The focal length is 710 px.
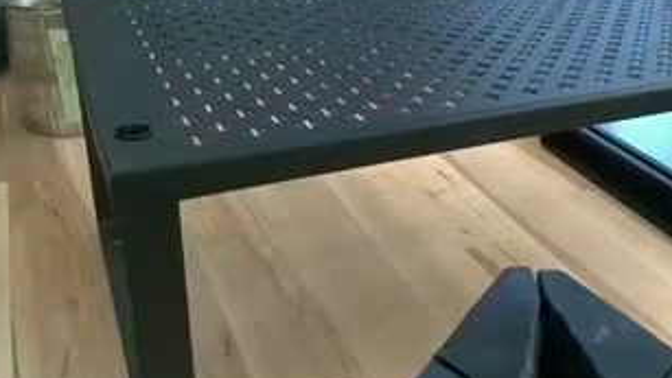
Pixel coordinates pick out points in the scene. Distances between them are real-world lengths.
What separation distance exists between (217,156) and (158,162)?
0.015 m

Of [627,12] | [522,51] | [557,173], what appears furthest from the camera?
[557,173]

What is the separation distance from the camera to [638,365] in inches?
2.66

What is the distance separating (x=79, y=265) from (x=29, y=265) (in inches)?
0.98

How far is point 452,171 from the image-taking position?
0.487 metres

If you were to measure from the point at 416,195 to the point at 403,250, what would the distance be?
66 mm

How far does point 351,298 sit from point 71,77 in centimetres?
28.3

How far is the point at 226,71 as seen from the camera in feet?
0.853

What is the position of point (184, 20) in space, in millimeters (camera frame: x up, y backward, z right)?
(73, -321, -63)

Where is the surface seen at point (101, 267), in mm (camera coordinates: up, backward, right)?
(-41, -399, -118)

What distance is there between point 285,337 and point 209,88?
0.467 ft

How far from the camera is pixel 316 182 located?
47.8 centimetres

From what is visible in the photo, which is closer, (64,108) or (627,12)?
(627,12)

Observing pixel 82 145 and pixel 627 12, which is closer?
pixel 627 12

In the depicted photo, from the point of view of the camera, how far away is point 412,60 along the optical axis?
0.273m

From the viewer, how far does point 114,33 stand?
0.985ft

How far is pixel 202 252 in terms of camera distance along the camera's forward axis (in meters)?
0.408

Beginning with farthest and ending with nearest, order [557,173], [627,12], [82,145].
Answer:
[82,145] > [557,173] > [627,12]

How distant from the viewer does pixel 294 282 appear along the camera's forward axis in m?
0.380

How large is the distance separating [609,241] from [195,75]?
26.4cm

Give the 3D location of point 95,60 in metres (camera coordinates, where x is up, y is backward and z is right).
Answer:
(0.046, -0.272, -0.084)

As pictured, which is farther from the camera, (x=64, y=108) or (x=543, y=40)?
(x=64, y=108)

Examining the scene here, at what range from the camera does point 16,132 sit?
0.553 m
